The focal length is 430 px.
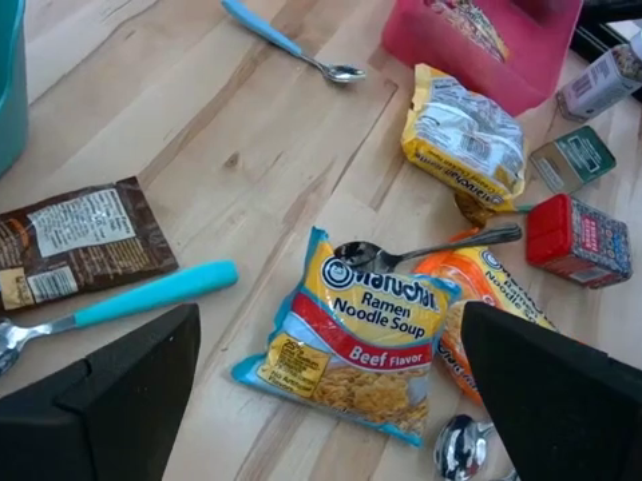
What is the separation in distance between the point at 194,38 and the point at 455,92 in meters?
0.254

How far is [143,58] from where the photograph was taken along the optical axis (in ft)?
1.170

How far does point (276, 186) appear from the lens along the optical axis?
36.0 cm

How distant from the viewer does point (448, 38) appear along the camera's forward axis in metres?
0.436

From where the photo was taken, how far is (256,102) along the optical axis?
38.4cm

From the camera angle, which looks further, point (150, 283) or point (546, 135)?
point (546, 135)

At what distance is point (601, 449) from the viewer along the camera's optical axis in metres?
0.067

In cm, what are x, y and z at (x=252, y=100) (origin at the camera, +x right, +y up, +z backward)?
(-6.2, 12.4, -38.4)

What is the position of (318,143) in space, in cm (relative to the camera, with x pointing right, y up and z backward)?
(-0.3, 8.8, -39.4)

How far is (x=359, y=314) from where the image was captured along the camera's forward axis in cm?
27.6

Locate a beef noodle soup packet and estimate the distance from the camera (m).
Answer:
(364,328), 0.278 m

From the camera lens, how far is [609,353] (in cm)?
43.4

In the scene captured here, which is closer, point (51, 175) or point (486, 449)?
point (51, 175)

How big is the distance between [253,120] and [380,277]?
0.186 meters

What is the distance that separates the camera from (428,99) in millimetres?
422

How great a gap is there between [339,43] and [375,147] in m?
0.126

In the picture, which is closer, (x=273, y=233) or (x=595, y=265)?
(x=273, y=233)

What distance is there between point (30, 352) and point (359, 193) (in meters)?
0.276
